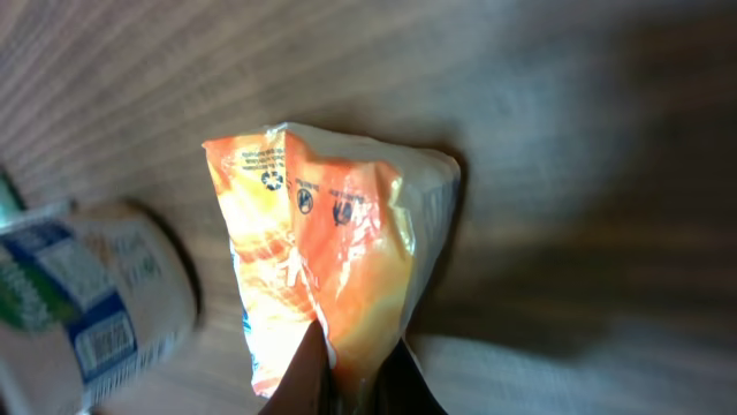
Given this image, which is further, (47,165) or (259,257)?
(47,165)

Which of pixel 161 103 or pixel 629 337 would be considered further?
pixel 161 103

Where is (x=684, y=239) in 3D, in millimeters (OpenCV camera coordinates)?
(56, 6, 65)

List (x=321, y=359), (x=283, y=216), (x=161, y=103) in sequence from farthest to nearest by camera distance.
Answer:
(x=161, y=103)
(x=283, y=216)
(x=321, y=359)

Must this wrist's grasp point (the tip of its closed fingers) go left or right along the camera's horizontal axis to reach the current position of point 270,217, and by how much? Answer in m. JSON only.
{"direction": "left", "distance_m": 0.023}

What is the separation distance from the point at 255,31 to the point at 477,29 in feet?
0.18

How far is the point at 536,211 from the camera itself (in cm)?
7.5

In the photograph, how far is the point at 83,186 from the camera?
165 millimetres

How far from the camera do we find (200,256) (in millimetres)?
138

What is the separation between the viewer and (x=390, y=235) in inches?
2.59

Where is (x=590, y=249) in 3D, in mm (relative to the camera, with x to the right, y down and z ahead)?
(44, 9, 73)

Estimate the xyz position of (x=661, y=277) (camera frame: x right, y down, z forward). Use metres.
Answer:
(0.055, 0.013, 0.068)

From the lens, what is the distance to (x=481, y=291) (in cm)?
8.7

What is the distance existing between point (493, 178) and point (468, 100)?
1.7cm

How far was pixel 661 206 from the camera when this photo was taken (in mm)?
65

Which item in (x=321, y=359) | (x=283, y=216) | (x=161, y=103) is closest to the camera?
(x=321, y=359)

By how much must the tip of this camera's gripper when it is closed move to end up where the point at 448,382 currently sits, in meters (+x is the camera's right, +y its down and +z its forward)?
(0.023, 0.013, 0.006)

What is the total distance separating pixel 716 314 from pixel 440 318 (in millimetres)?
53

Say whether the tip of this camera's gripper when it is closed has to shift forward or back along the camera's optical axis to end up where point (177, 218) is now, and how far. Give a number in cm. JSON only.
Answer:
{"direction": "forward", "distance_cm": 4.3}

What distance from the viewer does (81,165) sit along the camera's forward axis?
16.0 cm

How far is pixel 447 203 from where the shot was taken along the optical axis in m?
0.08

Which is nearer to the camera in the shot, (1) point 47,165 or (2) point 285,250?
(2) point 285,250

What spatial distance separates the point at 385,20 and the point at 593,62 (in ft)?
0.13

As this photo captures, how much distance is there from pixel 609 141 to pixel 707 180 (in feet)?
0.05

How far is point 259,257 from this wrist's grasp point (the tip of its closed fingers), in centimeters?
3.4

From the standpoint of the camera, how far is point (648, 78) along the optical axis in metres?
0.06
